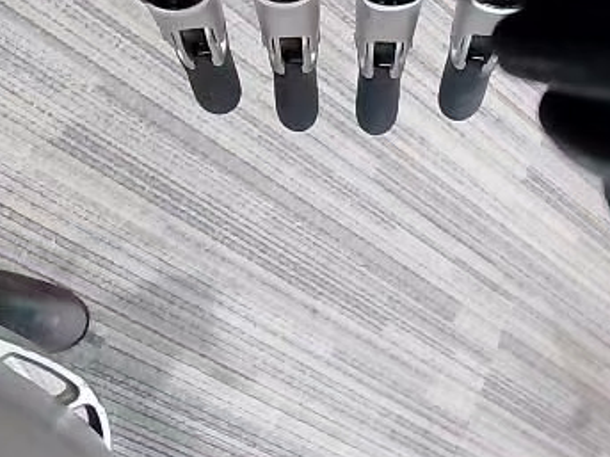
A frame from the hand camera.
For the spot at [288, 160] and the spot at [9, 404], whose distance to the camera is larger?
the spot at [288, 160]
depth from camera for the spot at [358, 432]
66.0 cm
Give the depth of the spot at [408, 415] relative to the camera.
68.6 cm
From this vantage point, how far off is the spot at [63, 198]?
57.5 cm
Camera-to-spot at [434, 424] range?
69.9 cm
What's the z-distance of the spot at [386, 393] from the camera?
67.8 cm
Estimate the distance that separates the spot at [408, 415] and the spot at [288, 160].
36.1 cm
